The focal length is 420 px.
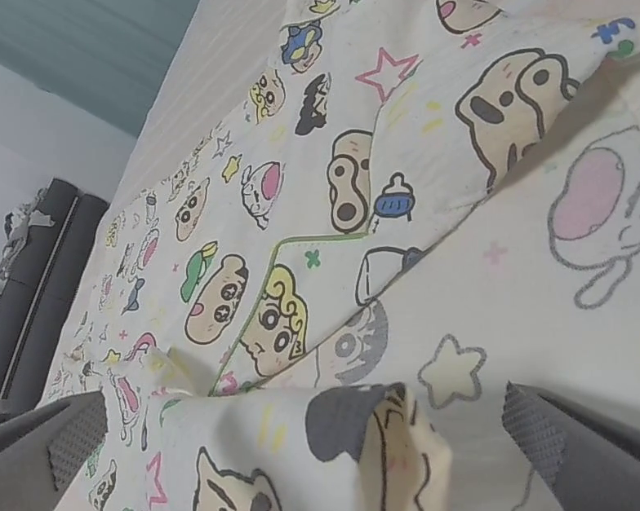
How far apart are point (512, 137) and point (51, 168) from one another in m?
2.48

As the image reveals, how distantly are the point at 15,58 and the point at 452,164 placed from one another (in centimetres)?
256.1

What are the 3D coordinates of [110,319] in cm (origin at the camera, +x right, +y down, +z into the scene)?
(-21.6, 7.1, 41.3)

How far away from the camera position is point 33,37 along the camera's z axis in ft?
5.54

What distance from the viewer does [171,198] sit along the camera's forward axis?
0.40m

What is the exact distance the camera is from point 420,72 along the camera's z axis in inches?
6.09

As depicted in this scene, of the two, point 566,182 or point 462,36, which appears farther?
point 462,36

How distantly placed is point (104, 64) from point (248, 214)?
215.5 centimetres

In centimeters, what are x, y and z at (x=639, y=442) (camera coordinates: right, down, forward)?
(5.3, 3.3, 5.9)

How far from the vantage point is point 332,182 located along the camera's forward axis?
0.18 m

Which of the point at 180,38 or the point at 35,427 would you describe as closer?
the point at 35,427

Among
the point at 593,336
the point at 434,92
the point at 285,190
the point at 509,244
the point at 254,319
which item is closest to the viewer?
the point at 593,336

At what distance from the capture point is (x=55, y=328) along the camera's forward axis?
180.1 centimetres

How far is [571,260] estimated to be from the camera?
0.11 m

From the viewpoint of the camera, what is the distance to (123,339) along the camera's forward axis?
341 mm

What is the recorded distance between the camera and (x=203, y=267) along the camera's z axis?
28.8 cm

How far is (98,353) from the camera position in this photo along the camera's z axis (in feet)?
1.31

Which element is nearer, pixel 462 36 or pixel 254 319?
pixel 462 36

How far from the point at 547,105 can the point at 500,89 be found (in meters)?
0.02

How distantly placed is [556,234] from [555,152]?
0.03 m

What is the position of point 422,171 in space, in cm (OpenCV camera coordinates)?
(3.7, -2.9, 14.6)

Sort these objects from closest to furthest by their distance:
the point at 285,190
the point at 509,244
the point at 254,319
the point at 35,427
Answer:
the point at 35,427
the point at 509,244
the point at 254,319
the point at 285,190
